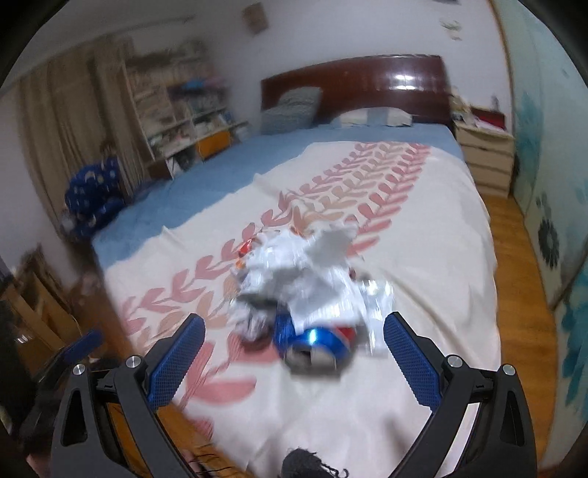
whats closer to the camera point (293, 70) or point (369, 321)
point (369, 321)
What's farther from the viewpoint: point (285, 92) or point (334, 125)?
point (285, 92)
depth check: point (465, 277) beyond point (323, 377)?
yes
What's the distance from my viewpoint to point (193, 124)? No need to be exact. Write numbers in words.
two hundred two centimetres
